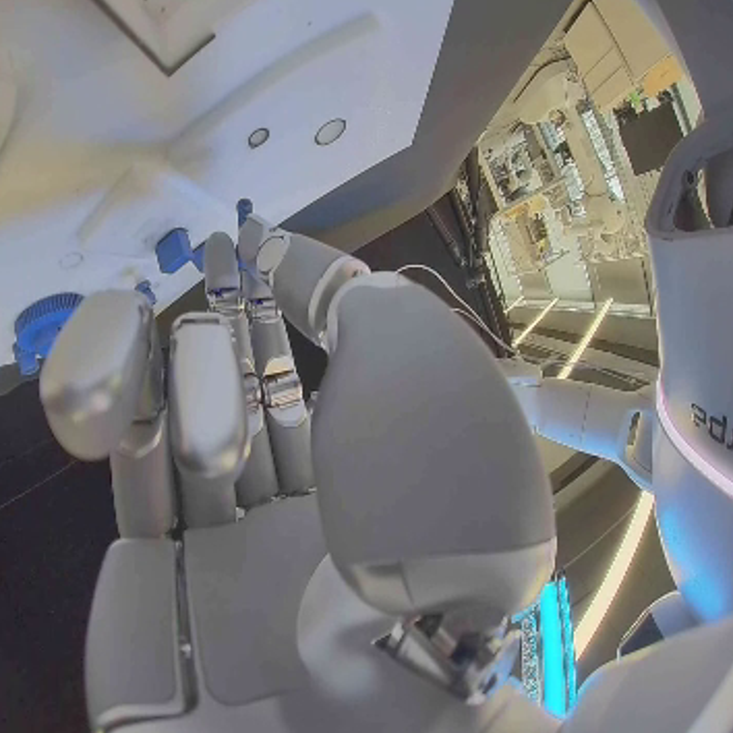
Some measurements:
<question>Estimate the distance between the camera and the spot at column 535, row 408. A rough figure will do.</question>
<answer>45 centimetres.</answer>
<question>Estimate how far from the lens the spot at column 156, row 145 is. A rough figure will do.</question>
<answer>8 centimetres.</answer>
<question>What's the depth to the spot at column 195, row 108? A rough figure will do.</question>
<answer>8 centimetres.</answer>
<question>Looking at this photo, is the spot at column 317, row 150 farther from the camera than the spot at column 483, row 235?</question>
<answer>No.</answer>
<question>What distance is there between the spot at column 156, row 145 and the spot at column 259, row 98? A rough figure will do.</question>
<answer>5 centimetres.</answer>
